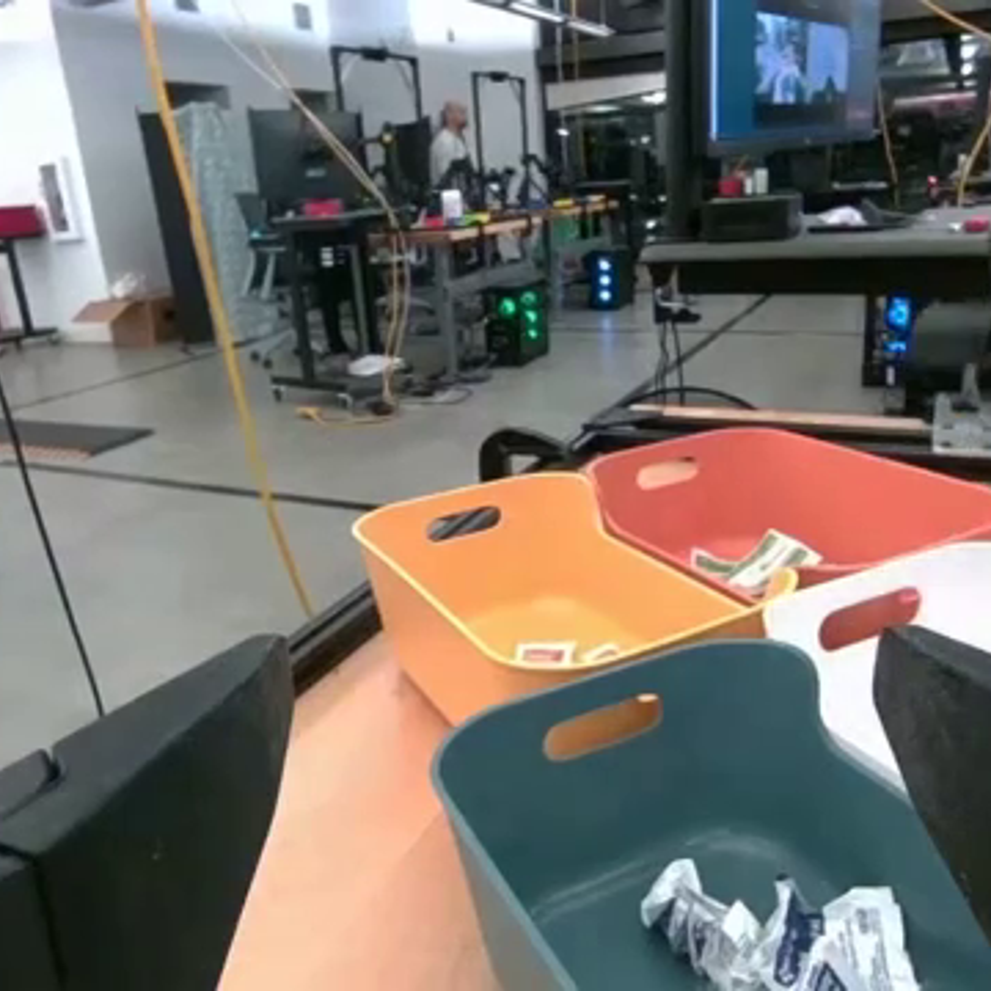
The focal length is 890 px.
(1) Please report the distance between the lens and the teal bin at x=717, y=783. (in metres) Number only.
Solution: 0.338
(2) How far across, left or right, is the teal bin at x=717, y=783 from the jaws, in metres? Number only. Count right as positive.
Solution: +0.074
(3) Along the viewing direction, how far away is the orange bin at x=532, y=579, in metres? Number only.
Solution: 0.531
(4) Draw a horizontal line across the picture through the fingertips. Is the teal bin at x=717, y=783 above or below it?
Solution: below
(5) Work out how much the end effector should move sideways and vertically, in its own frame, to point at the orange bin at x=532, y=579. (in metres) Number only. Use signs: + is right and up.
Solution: (+0.011, -0.167)
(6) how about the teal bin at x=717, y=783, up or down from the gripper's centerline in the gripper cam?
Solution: down
